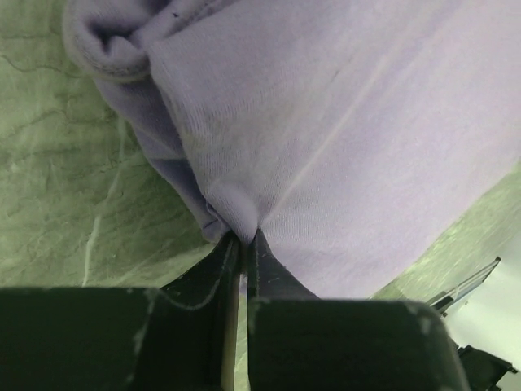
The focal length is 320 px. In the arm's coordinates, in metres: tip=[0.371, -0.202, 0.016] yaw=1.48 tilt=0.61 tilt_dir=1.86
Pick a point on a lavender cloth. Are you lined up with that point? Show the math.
Lavender cloth: pixel (343, 126)
Spot straight below the gripper: (241, 228)
Error right in the image ~ 0.048 m
Error up in the image ~ 0.045 m
Image right, in the arm's axes = (cos(yaw), sin(yaw)) = (cos(1.48), sin(1.48)) = (0.091, 0.996)
Image up, in the arm's axes = (-sin(yaw), cos(yaw)) = (-0.996, 0.091)
Move = error right * image right + error up * image up = 0.048 * (0.091, 0.996) + 0.045 * (-0.996, 0.091) = (-0.040, 0.052) m
Goal = tip + move = (0.371, -0.202) + (-0.040, 0.052) = (0.331, -0.150) m
Distance to move = sqrt((-0.040)**2 + 0.052**2) = 0.066 m
Lined up (within 0.02 m)? 0.066 >= 0.02, so no
